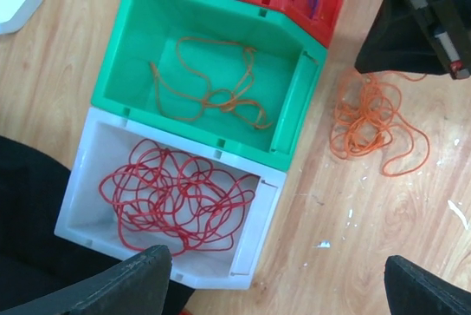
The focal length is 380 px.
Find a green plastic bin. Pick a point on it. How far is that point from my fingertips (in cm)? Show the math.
Where the fingertips would meet: at (275, 258), depth ~ 14.9 cm
Green plastic bin: at (155, 22), depth ~ 35.8 cm
Ahead = object depth - fingertip depth = 35.8 - 14.9 = 20.9 cm
Right of the fingertips ~ -11.7 cm
Down from the fingertips ~ -20.2 cm
Straight-line distance = sqrt(ahead**2 + right**2 + down**2) = sqrt(20.9**2 + (-11.7)**2 + (-20.2)**2) = 31.3 cm
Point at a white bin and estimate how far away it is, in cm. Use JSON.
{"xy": [205, 269], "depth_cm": 34.9}
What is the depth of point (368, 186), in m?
0.38
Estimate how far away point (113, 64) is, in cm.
32.4
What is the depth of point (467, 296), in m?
0.10
